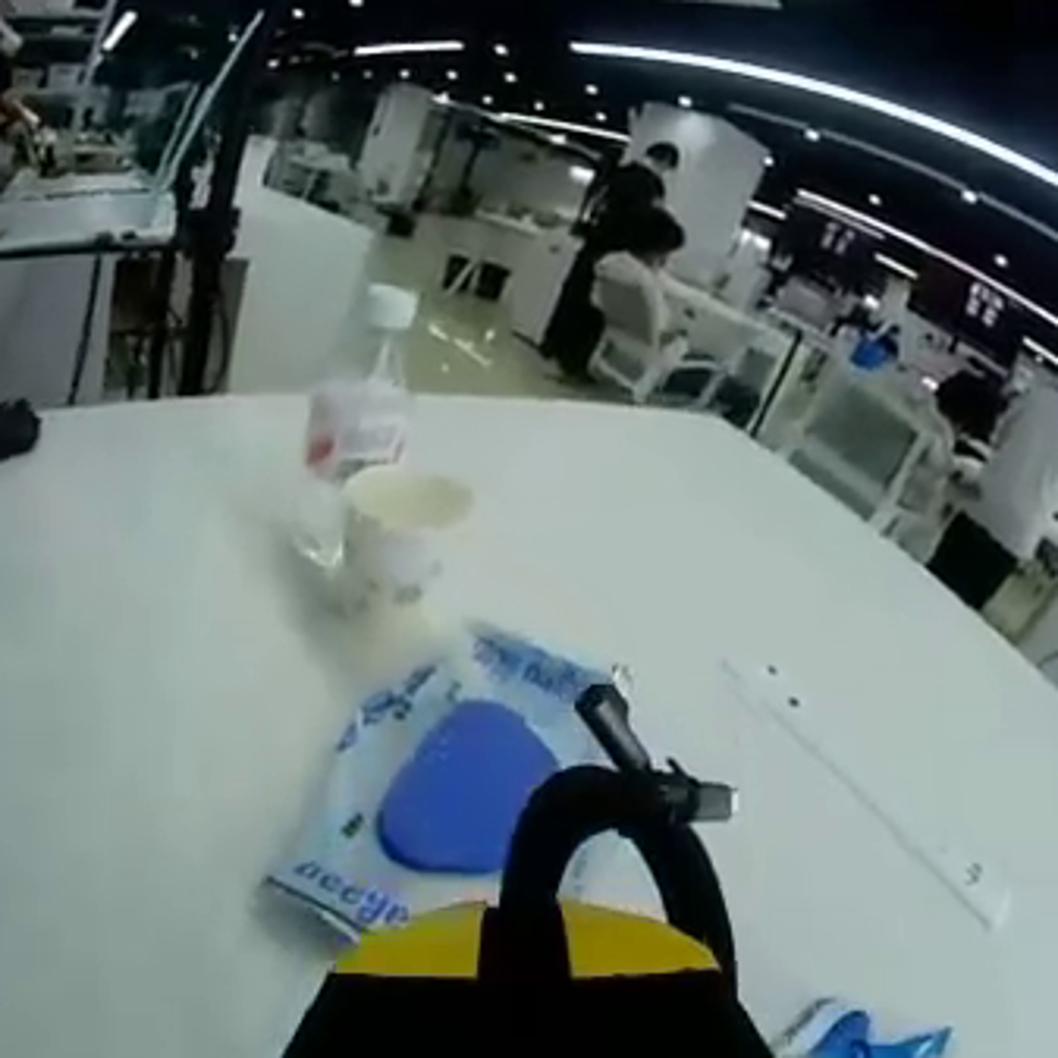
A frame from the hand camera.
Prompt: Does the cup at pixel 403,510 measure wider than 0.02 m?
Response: yes

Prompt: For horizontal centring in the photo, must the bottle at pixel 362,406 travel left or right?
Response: right

